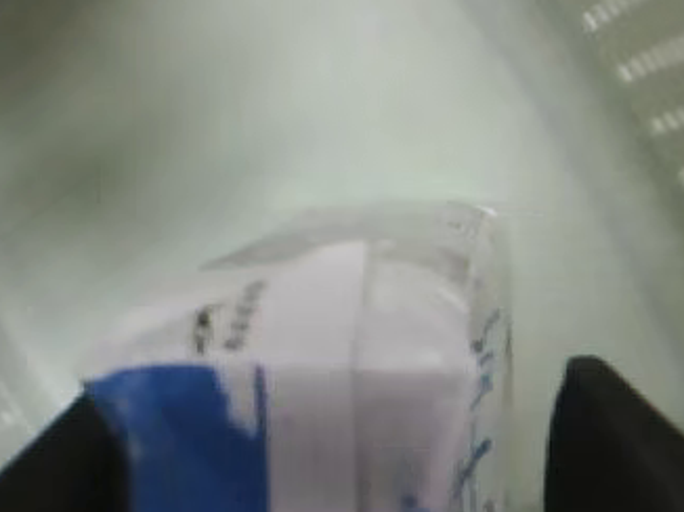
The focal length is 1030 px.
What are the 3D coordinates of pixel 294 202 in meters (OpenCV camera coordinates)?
(-0.010, -0.011, 0.219)

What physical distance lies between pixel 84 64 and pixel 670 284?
13.2 cm

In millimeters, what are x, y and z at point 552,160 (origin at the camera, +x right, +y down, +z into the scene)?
(44, -20, 214)

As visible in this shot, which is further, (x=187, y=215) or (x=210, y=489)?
(x=187, y=215)

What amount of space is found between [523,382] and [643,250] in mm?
37

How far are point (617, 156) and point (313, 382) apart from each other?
0.142 m

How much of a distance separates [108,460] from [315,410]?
0.079 feet

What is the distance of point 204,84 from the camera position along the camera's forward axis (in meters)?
0.220

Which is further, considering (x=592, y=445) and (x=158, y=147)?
(x=158, y=147)

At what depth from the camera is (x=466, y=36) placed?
214mm

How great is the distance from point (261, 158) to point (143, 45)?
1.35 inches

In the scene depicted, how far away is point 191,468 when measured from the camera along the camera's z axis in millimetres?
92

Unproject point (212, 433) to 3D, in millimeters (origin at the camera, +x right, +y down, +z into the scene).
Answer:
(-11, 16, 91)

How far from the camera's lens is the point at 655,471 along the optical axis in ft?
0.303

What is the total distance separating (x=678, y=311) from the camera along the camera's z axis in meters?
0.215

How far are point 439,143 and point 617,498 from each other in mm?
129

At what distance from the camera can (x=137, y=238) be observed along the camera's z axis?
22.4cm

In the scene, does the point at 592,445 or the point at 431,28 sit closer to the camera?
the point at 592,445

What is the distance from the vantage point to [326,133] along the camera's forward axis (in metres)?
0.219

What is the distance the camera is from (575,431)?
108 millimetres

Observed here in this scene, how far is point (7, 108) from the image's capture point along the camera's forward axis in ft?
0.739
